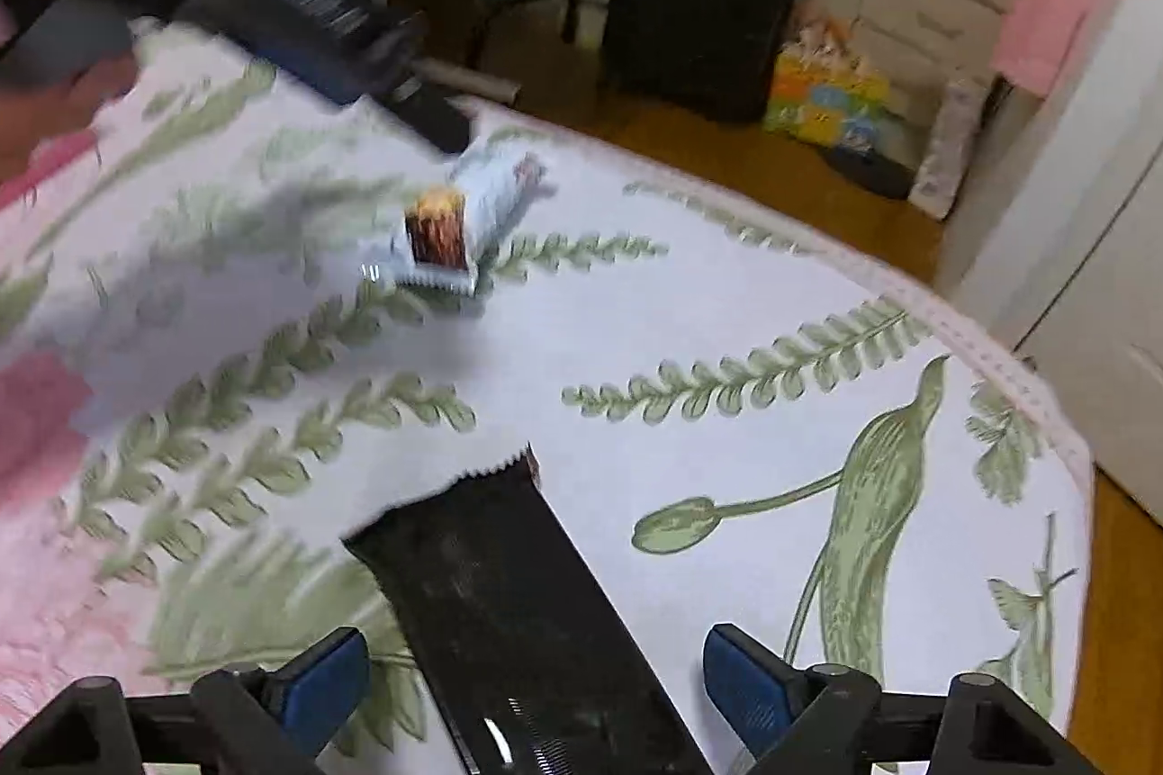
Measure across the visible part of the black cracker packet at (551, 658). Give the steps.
Physical size ≈ 5.1 cm
Endpoints: (445, 719), (620, 620)
Size in the image = √((620 - 445)² + (719 - 620)²) = 201 px
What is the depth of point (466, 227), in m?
0.241
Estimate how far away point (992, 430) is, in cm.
25.5
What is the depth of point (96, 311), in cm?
23.6
